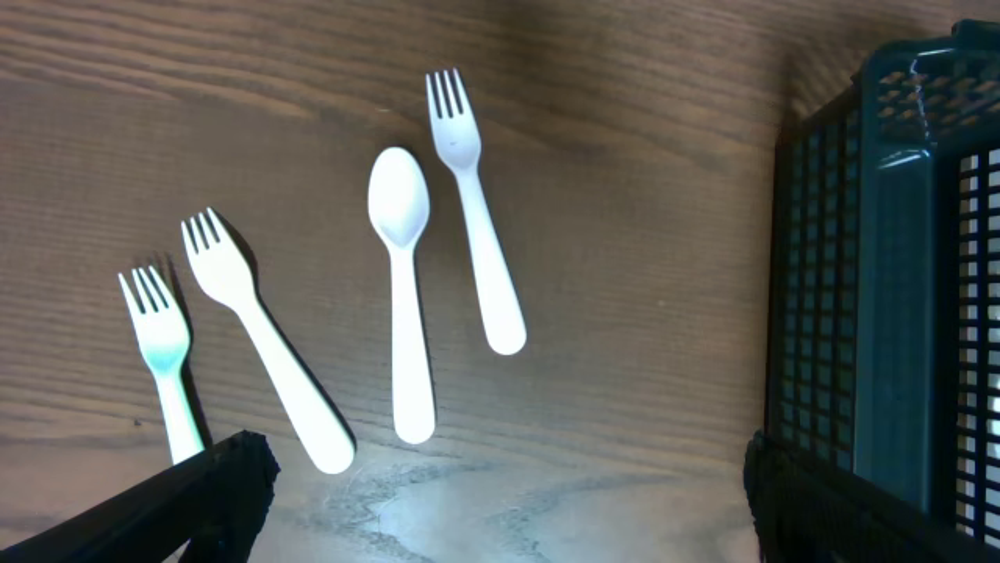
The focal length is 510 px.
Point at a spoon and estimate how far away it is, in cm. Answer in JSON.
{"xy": [397, 186], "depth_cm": 27.8}
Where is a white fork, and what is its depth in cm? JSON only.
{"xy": [221, 266], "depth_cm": 27.0}
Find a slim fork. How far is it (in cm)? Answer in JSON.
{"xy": [158, 319], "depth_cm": 26.8}
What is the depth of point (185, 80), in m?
0.279
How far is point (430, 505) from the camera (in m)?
0.280
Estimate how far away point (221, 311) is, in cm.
27.5
